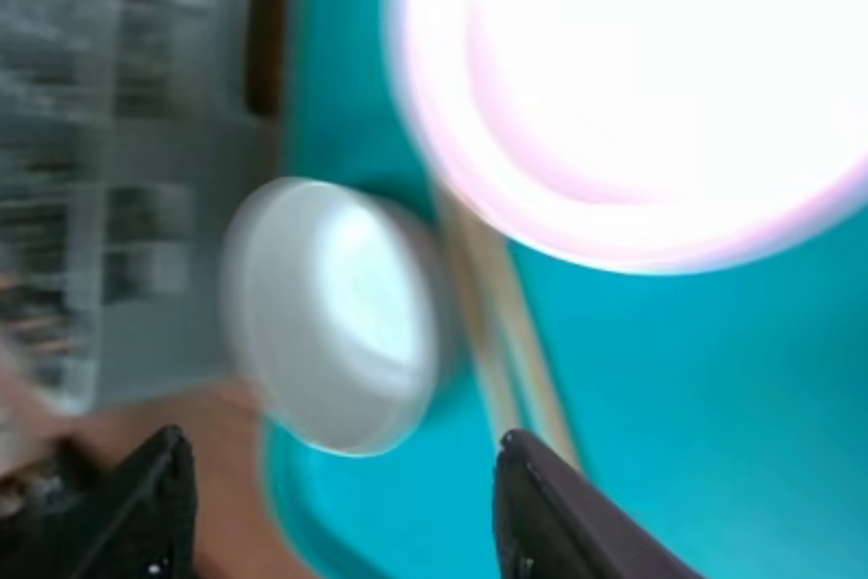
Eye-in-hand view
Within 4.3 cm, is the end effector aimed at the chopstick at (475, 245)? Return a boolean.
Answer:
false
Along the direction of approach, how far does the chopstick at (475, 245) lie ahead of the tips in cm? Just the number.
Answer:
19.7
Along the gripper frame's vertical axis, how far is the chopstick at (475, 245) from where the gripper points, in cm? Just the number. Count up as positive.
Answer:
-6.9
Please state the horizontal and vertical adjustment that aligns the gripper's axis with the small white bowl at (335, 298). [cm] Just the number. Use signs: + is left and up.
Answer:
[+0.5, -12.3]
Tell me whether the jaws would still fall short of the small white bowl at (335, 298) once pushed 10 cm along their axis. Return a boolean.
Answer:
true
